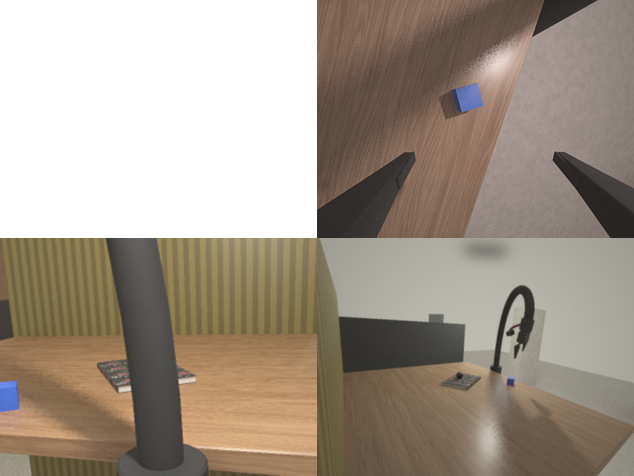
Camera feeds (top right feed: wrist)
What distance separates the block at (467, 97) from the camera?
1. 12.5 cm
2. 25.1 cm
2. 25.1 cm

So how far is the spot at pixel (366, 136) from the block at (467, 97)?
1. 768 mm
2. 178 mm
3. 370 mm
2. 178 mm

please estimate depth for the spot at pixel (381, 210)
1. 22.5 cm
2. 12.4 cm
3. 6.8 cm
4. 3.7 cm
3. 6.8 cm

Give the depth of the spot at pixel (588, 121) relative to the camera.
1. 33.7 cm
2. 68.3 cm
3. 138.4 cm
3. 138.4 cm

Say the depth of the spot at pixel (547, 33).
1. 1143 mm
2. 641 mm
1. 1143 mm

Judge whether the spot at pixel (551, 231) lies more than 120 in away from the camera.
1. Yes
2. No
2. No

